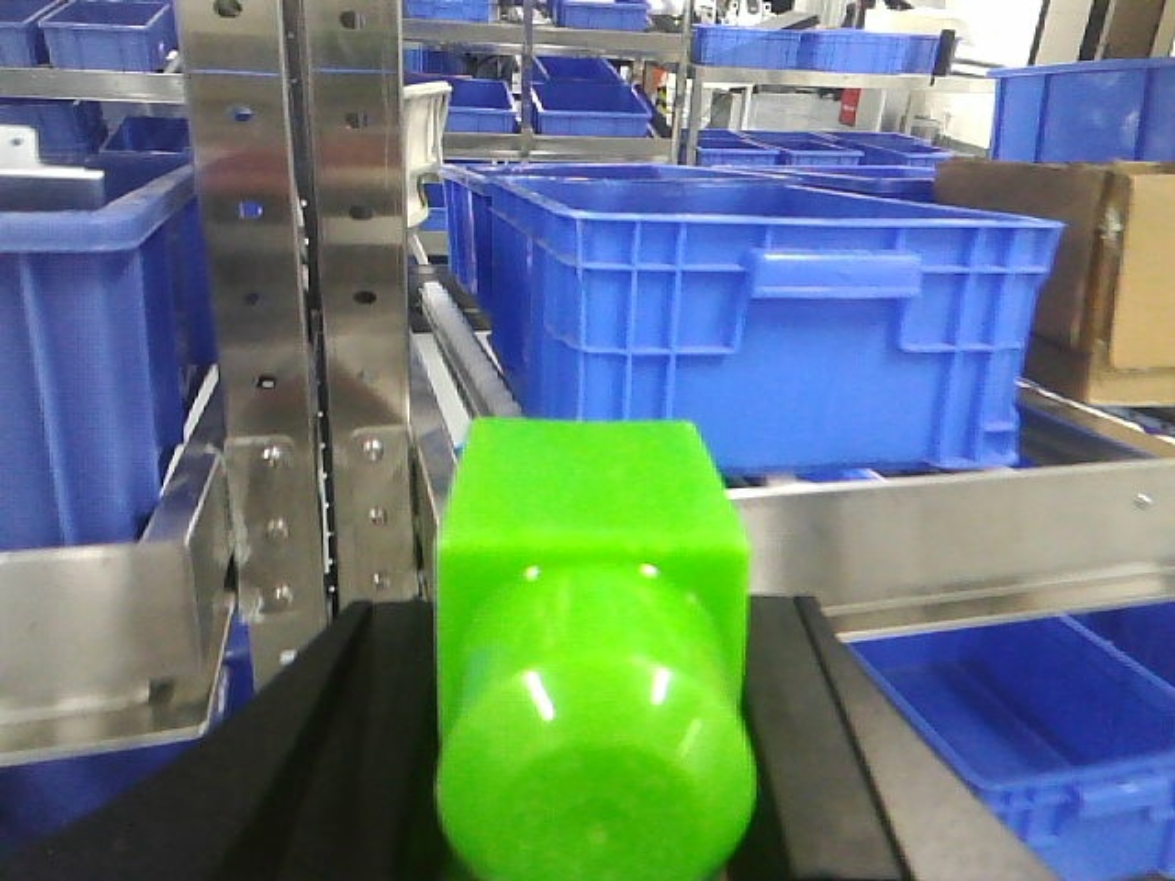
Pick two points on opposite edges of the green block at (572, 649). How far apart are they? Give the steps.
True span ~ 3.0 cm
Edge pixels: (436, 649), (746, 649)
Span in the image = 746 - 436 = 310 px
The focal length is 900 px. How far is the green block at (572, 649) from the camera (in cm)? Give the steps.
Distance from the camera = focal length * true span / span in the image = 900 * 3.0 / 310 = 8.7 cm
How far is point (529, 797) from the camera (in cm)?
7.7
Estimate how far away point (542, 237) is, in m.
0.590
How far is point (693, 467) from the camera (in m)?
0.102
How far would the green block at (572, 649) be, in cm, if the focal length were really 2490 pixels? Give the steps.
Distance from the camera = focal length * true span / span in the image = 2490 * 3.0 / 310 = 24.1 cm
